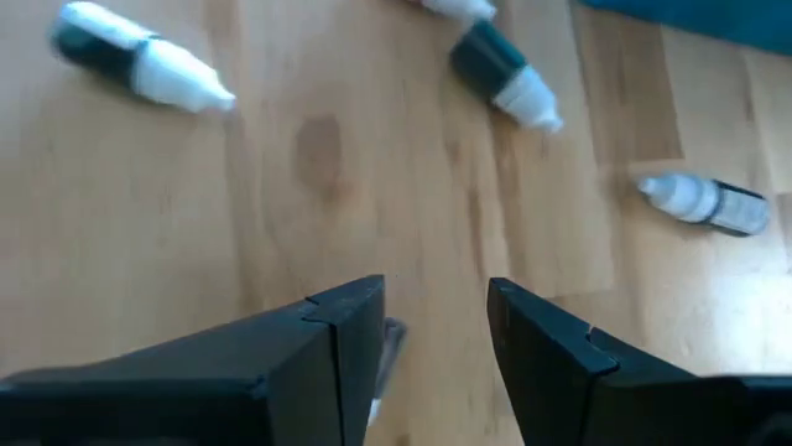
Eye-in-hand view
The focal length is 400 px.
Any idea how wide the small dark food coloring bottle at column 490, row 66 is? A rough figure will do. 18 millimetres
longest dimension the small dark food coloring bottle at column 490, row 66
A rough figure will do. 48 millimetres
